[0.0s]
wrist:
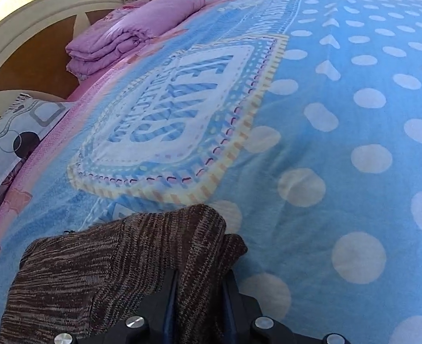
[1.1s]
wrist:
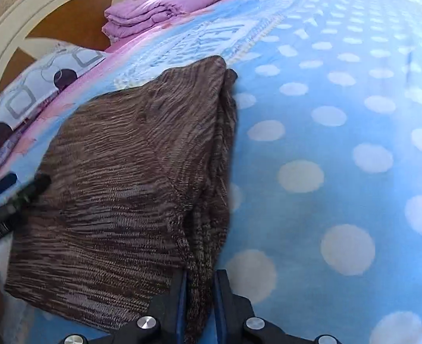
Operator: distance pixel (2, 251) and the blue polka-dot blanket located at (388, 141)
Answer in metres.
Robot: 0.433 metres.
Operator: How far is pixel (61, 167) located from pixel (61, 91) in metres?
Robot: 0.611 metres.
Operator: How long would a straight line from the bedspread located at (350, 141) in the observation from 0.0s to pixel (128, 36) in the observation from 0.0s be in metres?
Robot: 0.819 metres.
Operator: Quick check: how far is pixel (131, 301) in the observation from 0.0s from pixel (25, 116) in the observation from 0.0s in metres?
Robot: 0.679 metres.
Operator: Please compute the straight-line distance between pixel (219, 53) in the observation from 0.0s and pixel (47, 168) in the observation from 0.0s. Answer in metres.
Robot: 0.362 metres.
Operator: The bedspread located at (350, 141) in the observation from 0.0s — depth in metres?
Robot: 0.148 metres.
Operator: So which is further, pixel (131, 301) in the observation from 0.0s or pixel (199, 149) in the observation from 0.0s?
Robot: Pixel (199, 149) in the observation from 0.0s.
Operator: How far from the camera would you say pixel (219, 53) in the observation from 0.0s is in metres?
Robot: 0.331 metres.
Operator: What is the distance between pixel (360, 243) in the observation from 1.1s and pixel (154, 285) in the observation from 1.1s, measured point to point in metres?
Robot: 0.110 metres.
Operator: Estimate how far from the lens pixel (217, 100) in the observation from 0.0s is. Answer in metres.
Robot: 0.244 metres.
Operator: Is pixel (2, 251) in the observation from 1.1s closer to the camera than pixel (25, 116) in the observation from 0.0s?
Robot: Yes.
